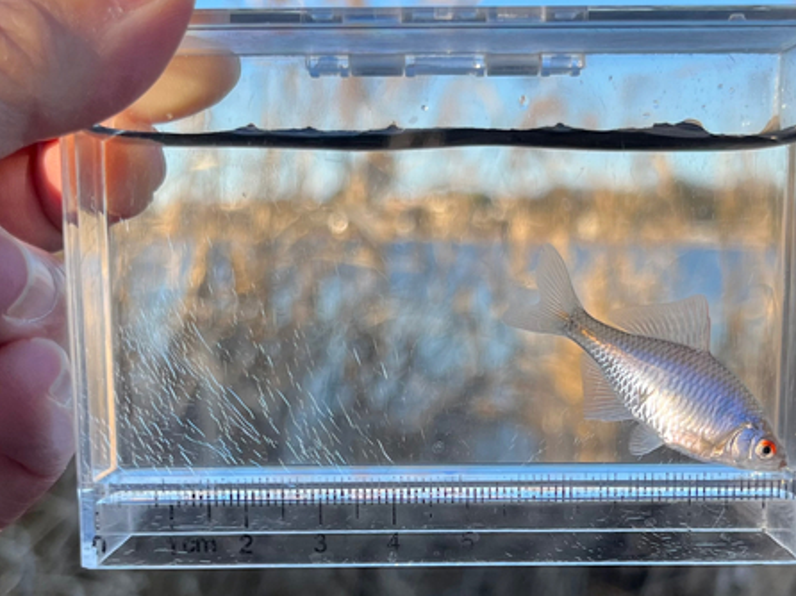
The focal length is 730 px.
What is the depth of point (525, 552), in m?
0.103
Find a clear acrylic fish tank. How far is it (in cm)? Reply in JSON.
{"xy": [413, 275], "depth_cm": 10.1}
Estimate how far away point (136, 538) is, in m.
0.101
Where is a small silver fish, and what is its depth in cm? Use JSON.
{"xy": [654, 375], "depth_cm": 9.7}
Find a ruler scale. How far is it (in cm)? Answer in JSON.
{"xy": [443, 518], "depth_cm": 10.2}
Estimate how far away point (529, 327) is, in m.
0.100
